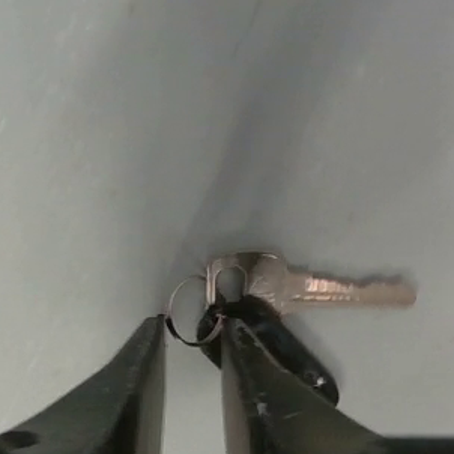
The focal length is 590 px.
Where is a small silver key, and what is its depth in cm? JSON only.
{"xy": [292, 289], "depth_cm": 15.4}
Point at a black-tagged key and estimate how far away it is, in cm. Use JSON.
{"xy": [259, 317], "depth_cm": 15.6}
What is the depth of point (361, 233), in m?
0.150
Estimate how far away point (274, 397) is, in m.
0.093
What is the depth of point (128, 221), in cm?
14.8
